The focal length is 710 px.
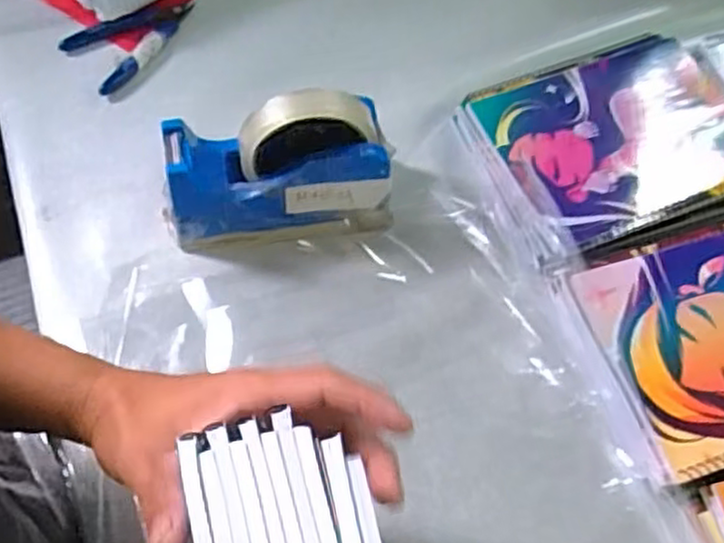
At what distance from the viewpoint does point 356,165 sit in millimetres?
478

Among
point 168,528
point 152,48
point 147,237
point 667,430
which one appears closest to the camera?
point 168,528

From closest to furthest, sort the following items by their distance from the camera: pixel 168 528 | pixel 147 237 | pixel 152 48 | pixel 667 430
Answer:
pixel 168 528, pixel 667 430, pixel 147 237, pixel 152 48

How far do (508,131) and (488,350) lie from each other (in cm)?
17.1

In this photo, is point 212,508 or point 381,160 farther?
point 381,160

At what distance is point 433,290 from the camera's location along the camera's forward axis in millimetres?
519

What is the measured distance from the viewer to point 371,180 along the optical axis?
492 mm

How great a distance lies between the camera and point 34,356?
0.331 metres

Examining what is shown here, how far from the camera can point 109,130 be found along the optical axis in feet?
1.871

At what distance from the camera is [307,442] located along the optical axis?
26.6cm

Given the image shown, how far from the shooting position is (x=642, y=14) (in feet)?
2.131

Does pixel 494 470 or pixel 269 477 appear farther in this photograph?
pixel 494 470

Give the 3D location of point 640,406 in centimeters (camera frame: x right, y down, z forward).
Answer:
(17.8, 8.6, 45.6)

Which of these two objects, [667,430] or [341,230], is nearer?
[667,430]

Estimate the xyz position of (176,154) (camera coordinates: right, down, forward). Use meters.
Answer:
(-0.120, -0.076, 0.459)

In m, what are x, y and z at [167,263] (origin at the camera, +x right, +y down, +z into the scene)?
(-0.142, -0.006, 0.518)

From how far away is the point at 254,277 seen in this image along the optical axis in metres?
0.516

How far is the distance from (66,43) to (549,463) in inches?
19.97

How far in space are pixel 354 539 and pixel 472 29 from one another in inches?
19.47

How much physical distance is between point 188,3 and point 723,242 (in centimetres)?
48.6

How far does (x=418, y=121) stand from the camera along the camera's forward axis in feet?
1.940

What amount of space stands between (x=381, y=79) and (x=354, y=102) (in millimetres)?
155

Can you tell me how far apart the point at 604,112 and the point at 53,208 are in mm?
432
